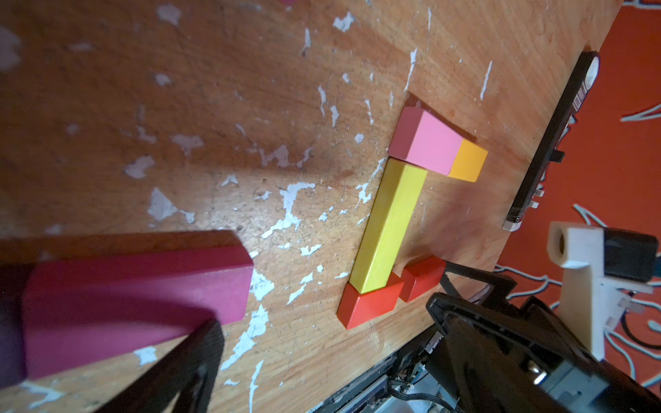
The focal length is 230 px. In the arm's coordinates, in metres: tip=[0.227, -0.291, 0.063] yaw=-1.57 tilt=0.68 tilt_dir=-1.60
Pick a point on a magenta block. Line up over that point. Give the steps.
Magenta block: pixel (104, 307)
Going straight down, the gripper lands at: (282, 267)
Gap right in the image: about -0.062 m
Gap up in the image: about 0.030 m (as if seen from straight overhead; perspective puts the point's pixel below the landing spot)
Image right, in the arm's axes = (cos(yaw), sin(yaw)) = (cos(-1.57), sin(-1.57)) = (0.001, -1.000)
Image up, in the arm's axes = (-sin(yaw), cos(yaw)) = (1.000, 0.001)
Move = gap right * image right + gap up * image up = -0.062 * (0.001, -1.000) + 0.030 * (1.000, 0.001) = (0.030, 0.062) m
Target = tip + move = (0.227, -0.291) + (0.030, 0.062) = (0.257, -0.229) m
Distance to move = sqrt(0.030^2 + 0.062^2) = 0.069 m
Already lined up (within 0.02 m)? 0.069 >= 0.02, so no
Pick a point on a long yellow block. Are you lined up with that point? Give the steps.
Long yellow block: pixel (402, 179)
Going straight down, the gripper lands at: (282, 267)
Gap right in the image: about 0.078 m
Gap up in the image: about 0.032 m
Image right, in the arm's axes = (cos(yaw), sin(yaw)) = (cos(-1.57), sin(-1.57)) = (0.001, -1.000)
Image up, in the arm's axes = (-sin(yaw), cos(yaw)) = (1.000, 0.001)
Move = gap right * image right + gap up * image up = 0.078 * (0.001, -1.000) + 0.032 * (1.000, 0.001) = (0.032, -0.078) m
Target = tip + move = (0.227, -0.291) + (0.032, -0.078) = (0.259, -0.369) m
Distance to move = sqrt(0.032^2 + (-0.078)^2) = 0.084 m
Lined up (within 0.02 m)? 0.084 >= 0.02, so no
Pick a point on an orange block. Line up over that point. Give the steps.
Orange block: pixel (361, 307)
Going straight down, the gripper lands at: (282, 267)
Gap right in the image: about 0.049 m
Gap up in the image: about -0.054 m
Image right, in the arm's axes = (cos(yaw), sin(yaw)) = (cos(-1.57), sin(-1.57)) = (0.001, -1.000)
Image up, in the arm's axes = (-sin(yaw), cos(yaw)) = (1.000, 0.001)
Move = gap right * image right + gap up * image up = 0.049 * (0.001, -1.000) + (-0.054) * (1.000, 0.001) = (-0.054, -0.049) m
Target = tip + move = (0.227, -0.291) + (-0.054, -0.049) = (0.173, -0.340) m
Distance to move = sqrt((-0.054)^2 + (-0.049)^2) = 0.073 m
Already lined up (within 0.02 m)? 0.073 >= 0.02, so no
